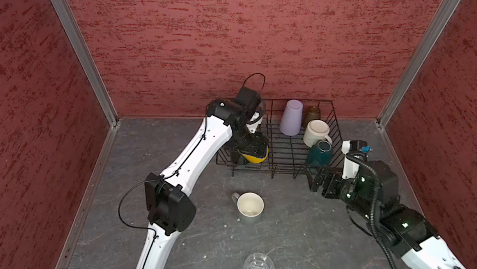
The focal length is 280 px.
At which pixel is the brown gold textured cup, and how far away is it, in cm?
(313, 112), 112.9 cm
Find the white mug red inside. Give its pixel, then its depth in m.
(317, 130), 1.066 m
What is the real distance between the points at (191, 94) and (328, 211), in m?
0.698
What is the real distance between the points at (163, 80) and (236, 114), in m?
0.600
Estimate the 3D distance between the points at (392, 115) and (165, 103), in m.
0.983
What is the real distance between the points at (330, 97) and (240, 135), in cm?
62.5
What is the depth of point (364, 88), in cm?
115.5
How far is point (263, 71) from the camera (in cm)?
108.1
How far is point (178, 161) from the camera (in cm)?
58.8
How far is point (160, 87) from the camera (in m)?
1.151
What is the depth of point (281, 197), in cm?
100.4
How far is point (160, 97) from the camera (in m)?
1.188
